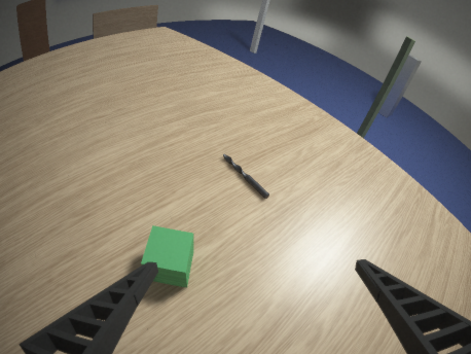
### distance left right from fingers to the cube?
62 mm left.

### Please give the horizontal and the vertical move that line up the jaws with the drill bit.
9 mm left / 11 mm up.

### Give me the fingertip distance to the surface at (x=241, y=175).
182 mm.

